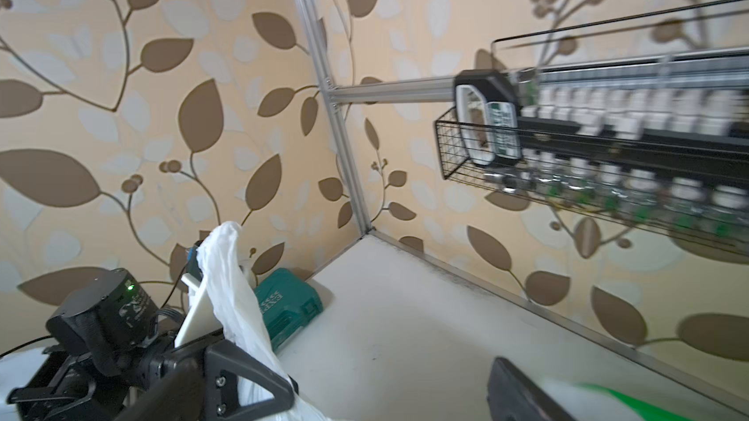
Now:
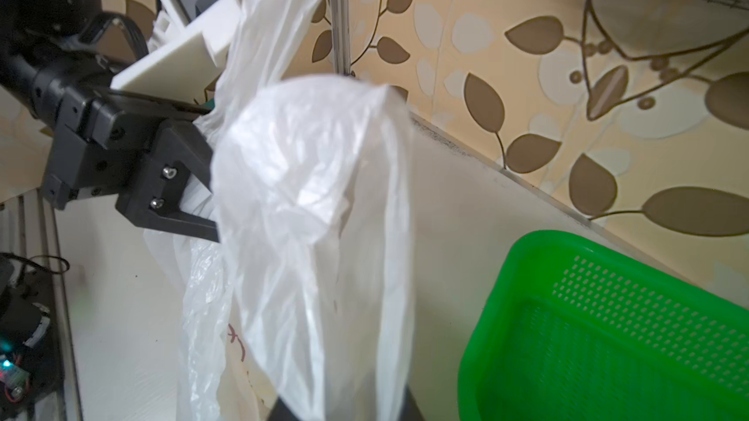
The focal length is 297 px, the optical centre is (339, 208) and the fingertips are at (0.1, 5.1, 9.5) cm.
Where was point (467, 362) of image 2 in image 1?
out of view
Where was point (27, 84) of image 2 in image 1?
[138, 377]
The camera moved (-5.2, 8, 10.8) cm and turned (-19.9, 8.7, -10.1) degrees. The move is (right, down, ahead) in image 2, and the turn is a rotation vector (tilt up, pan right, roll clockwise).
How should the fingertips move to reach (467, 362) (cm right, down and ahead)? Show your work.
Same point in image 1: out of view, so can't triangulate
Depth by eye ~ 28.0 cm
Right of the camera ~ 12.1 cm
Down from the camera ~ 13.5 cm
Offset = (right, down, depth) - fingertips = (12.1, 13.5, 28.0) - (0.1, 5.1, 9.5) = (12.0, 8.4, 18.5) cm
Between the fingers? no
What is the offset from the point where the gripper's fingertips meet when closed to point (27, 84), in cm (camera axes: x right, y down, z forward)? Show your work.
Same point in image 1: (138, 377)
Lens distortion: small, but non-square pixels can throw off triangulation
Depth by eye ~ 17.1 cm
Right of the camera ~ -18.1 cm
Down from the camera ~ -6.7 cm
Offset = (right, down, depth) - fingertips = (-18.1, -6.7, 17.1) - (0.1, 5.1, 9.5) = (-18.2, -11.8, 7.6) cm
Between the fingers? no
